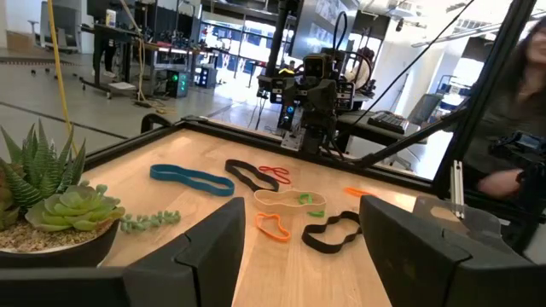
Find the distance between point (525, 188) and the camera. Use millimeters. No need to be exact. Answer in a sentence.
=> The distance between the camera and point (525, 188) comes out to 731 millimetres.
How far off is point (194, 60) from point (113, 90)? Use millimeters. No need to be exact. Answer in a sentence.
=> Going straight from point (113, 90) to point (194, 60) covers 1459 millimetres.
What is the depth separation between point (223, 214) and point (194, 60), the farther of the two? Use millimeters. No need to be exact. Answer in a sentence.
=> The camera's distance to point (194, 60) is greater than its distance to point (223, 214) by 4844 millimetres.
